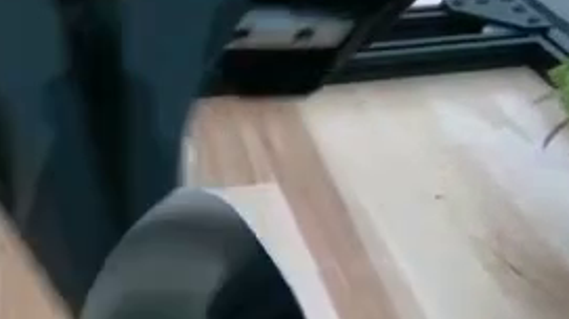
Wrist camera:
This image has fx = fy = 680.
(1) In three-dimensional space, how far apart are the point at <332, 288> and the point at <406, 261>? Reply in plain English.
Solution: 0.046 metres or so.
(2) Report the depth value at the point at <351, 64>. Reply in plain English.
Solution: It's 0.519 metres away.
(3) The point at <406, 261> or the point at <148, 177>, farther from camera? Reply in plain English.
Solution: The point at <406, 261> sits farther back.
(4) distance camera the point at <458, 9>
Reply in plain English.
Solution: Close to 0.586 metres.
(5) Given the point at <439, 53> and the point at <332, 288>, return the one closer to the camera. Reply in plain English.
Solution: The point at <332, 288> sits closer.
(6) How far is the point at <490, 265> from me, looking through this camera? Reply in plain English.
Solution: Close to 0.381 metres.
